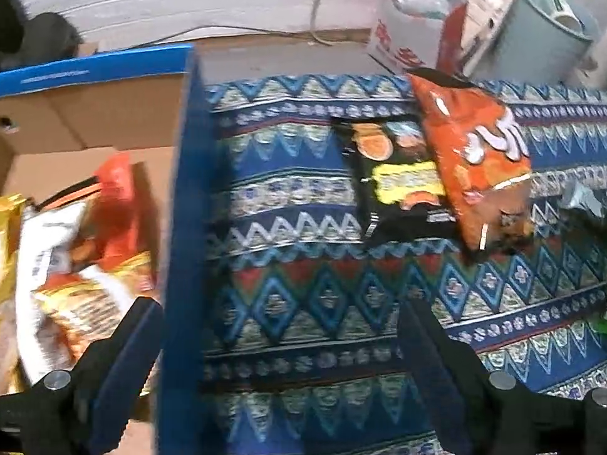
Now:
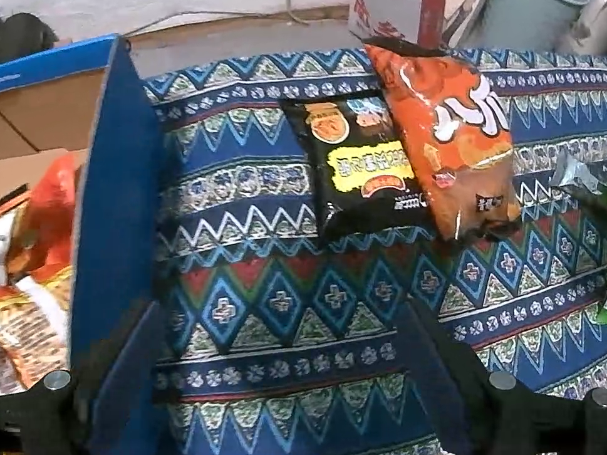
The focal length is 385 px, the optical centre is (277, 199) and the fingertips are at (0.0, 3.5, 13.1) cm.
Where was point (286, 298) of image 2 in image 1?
[332, 296]
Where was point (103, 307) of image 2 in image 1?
[176, 297]
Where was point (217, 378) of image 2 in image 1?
[266, 368]
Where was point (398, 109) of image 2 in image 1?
[434, 134]
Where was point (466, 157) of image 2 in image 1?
[491, 179]
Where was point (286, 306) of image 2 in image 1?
[332, 304]
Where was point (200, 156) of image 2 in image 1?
[252, 165]
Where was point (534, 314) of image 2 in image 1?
[542, 321]
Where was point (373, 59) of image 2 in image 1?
[413, 87]
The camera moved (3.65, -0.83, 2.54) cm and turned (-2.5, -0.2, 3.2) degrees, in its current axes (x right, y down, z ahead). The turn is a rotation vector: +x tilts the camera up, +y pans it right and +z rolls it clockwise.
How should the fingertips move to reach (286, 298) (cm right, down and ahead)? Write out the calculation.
Match in image 1: (332, 296)
Lens distortion: small
With the camera's turn undone = (332, 296) rotated by (2.5, 0.2, -3.2) degrees = (338, 275)
Shift in x = 338 - 286 = 52 px
Pixels from centre = 338 - 277 = 61 px
Depth = (focal length * move right - pixels from centre * move ahead) / shift = (385 * 3.65 - 61 * 2.54) / 52 = (1405.25 - 154.94) / 52 = 1250.31 / 52 = 24.0 cm
Right of the camera = (x - centre x) * depth / focal length = (286 - 277) * 24.0 / 385 = 0.6 cm
Down from the camera = (y - centre y) * depth / focal length = (298 - 199) * 24.0 / 385 = 6.2 cm
Offset = (right, down, depth) - fingertips = (0.6, 6.2, 24.0) - (0.0, 3.5, 13.1) = (0.6, 2.7, 10.9) cm
Between the fingers? no
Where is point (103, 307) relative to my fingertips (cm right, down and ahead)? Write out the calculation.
Match in image 1: (176, 297)
Lens distortion: too large to triangulate
Depth by eye: about 16.6 cm
Right of the camera: about -8.4 cm
Down from the camera: about 5.2 cm
Offset = (right, down, depth) - fingertips = (-8.4, 5.2, 16.6) - (0.0, 3.5, 13.1) = (-8.4, 1.7, 3.5) cm
Between the fingers? no
